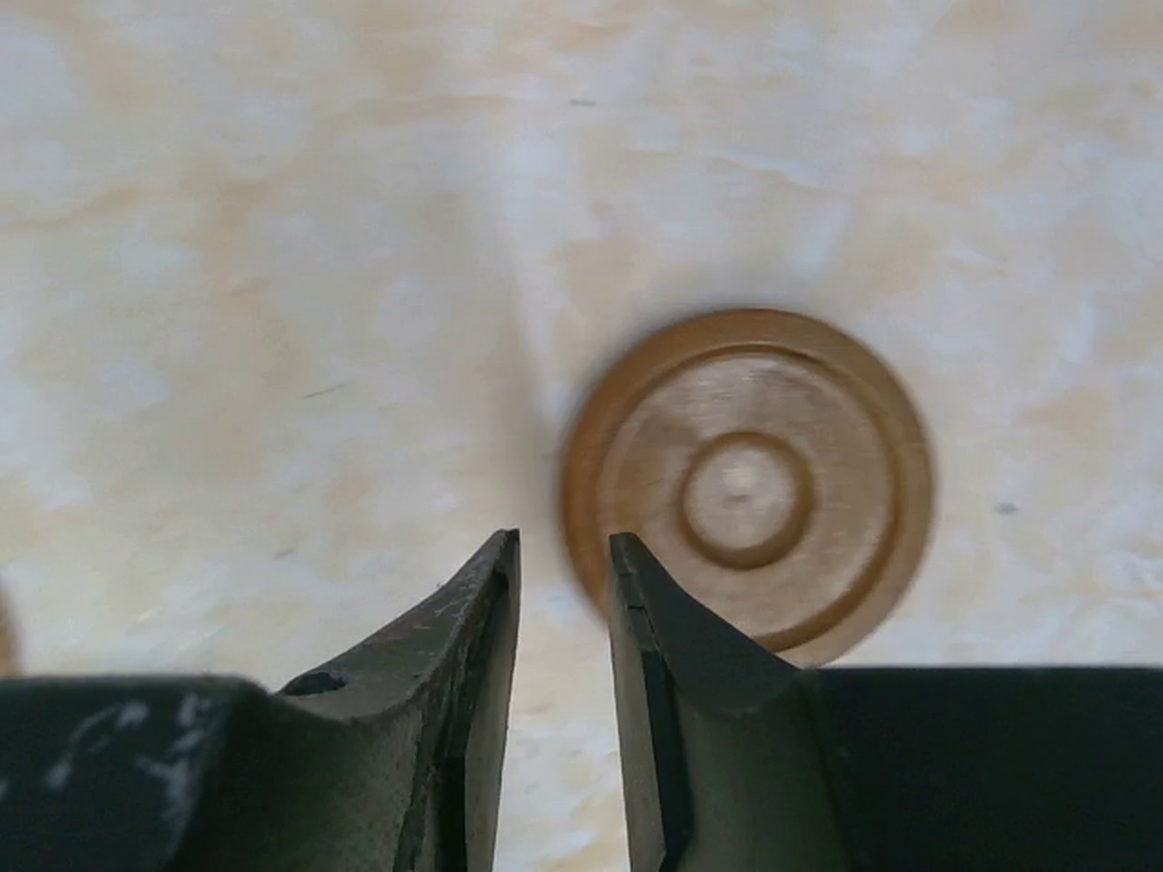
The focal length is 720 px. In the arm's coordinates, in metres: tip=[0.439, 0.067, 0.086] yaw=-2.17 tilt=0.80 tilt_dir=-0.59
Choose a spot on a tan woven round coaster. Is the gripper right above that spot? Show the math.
Tan woven round coaster: pixel (749, 440)
Where the gripper would land: (566, 498)
Offset right in the picture ≈ 0.054 m
Offset up in the picture ≈ 0.017 m
Picture right, in the arm's axes = (cos(yaw), sin(yaw)) = (cos(-2.17), sin(-2.17)) = (-0.564, -0.826)
Picture up, in the arm's axes = (-sin(yaw), cos(yaw)) = (0.826, -0.564)
Move = offset right * picture right + offset up * picture up = 0.054 * (-0.564, -0.826) + 0.017 * (0.826, -0.564) = (-0.016, -0.054) m
Goal = tip + move = (0.439, 0.067) + (-0.016, -0.054) = (0.423, 0.013) m
Distance to move = sqrt((-0.016)^2 + (-0.054)^2) = 0.056 m
Lined up (within 0.02 m)? 0.056 >= 0.02, so no
